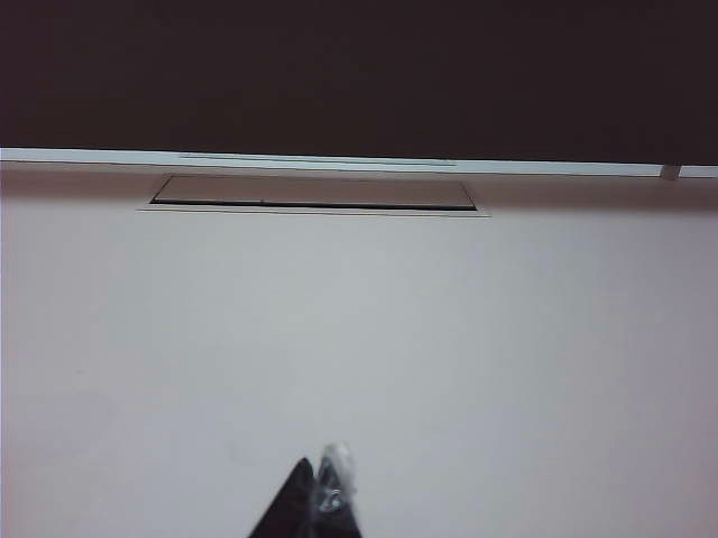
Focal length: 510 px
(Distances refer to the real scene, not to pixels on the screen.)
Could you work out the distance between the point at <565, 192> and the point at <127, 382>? 0.557 metres
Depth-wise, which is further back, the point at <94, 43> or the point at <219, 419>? the point at <94, 43>
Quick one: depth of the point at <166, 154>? 0.696 metres
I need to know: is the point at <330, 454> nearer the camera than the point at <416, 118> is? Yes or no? yes
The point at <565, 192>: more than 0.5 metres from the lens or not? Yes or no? yes
